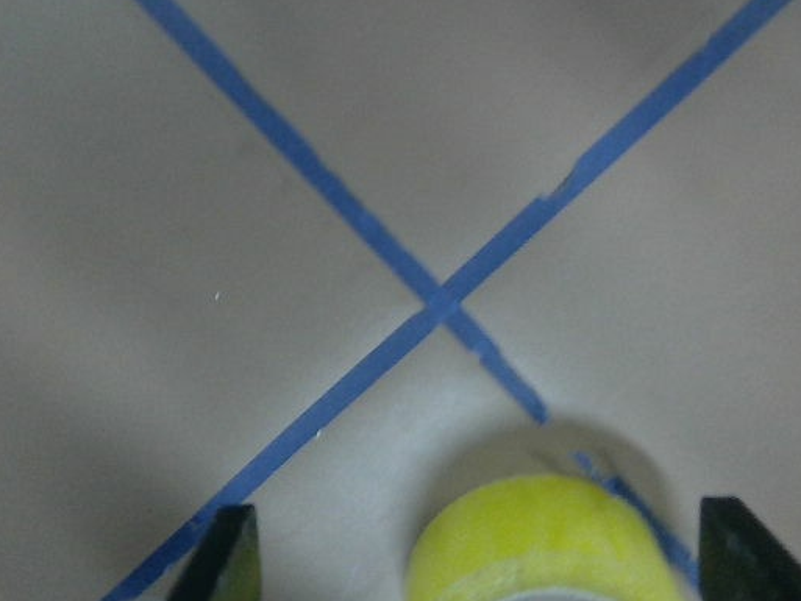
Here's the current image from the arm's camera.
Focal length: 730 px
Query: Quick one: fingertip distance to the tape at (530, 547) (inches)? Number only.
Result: 4
